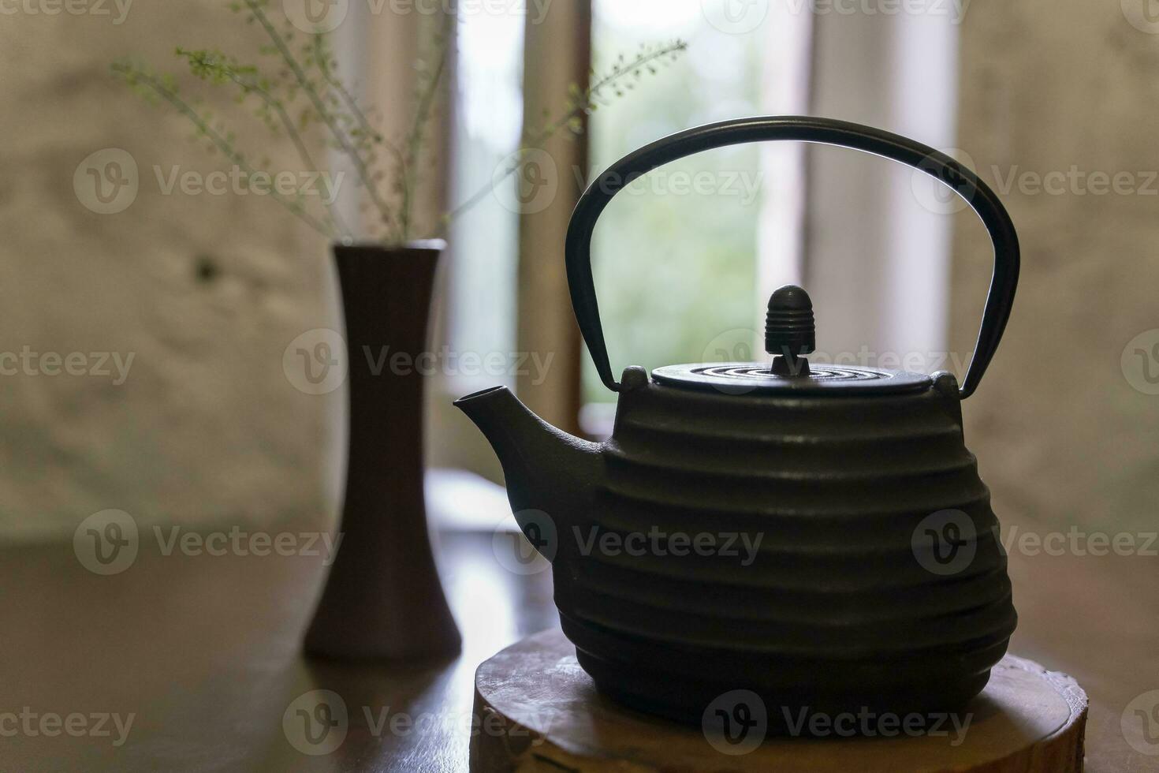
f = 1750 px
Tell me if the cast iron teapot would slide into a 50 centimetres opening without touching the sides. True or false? True
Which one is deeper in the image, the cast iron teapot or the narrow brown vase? The narrow brown vase
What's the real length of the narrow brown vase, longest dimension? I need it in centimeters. 17.5 centimetres
